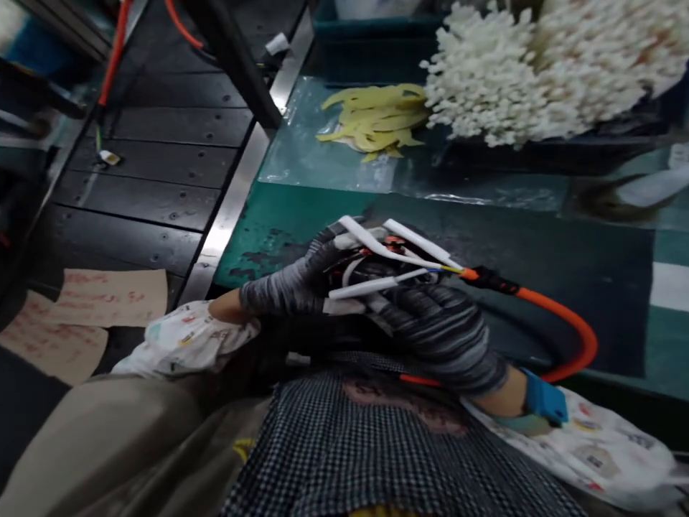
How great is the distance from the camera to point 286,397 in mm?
206

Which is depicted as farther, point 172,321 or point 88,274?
point 88,274

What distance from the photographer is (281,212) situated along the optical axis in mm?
333

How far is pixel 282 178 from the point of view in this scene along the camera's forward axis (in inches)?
13.33

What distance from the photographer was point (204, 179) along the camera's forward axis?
1.164 feet

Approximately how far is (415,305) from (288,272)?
118 mm

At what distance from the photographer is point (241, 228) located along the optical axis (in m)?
0.333

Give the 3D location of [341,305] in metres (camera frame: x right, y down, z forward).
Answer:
(-0.004, 0.059, 0.216)

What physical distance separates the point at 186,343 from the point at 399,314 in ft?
0.697

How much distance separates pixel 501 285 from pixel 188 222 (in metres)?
0.426

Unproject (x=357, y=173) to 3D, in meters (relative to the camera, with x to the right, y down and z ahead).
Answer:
(0.017, -0.163, 0.332)

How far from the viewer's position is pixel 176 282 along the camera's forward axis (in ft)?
1.085

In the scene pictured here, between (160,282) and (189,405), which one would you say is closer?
(189,405)

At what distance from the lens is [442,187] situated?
32.6cm

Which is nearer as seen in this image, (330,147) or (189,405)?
(189,405)

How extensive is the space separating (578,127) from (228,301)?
361mm

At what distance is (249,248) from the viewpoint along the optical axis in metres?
0.327

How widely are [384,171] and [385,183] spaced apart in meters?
0.027

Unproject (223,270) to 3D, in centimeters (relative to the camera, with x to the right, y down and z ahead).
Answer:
(-18.7, 2.5, 32.3)

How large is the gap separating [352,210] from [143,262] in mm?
377

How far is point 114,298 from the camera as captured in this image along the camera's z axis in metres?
0.342
